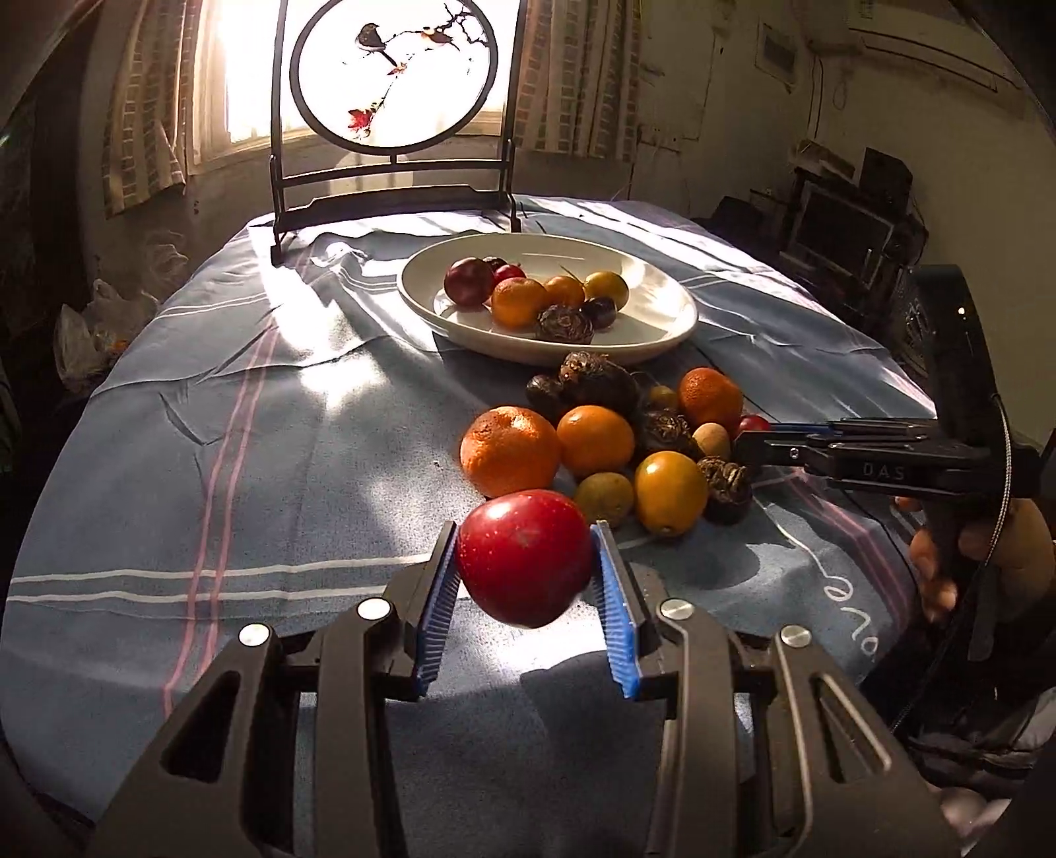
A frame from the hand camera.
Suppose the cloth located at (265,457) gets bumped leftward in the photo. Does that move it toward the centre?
No
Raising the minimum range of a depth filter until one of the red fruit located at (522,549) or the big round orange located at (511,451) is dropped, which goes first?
The red fruit
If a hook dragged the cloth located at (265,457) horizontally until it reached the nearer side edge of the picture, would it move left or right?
Left
